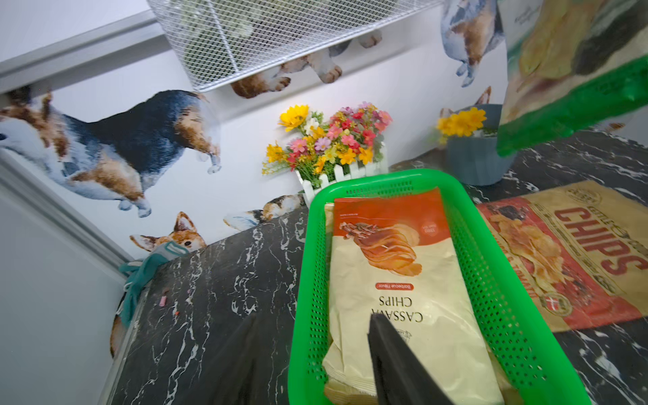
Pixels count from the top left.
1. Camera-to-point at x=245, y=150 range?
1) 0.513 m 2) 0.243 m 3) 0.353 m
1) 0.513 m
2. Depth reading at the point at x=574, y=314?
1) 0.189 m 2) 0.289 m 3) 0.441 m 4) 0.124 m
2) 0.289 m
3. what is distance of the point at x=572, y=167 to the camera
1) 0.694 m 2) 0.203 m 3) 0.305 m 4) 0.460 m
4) 0.460 m
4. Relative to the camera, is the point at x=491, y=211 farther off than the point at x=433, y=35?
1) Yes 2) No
2) No
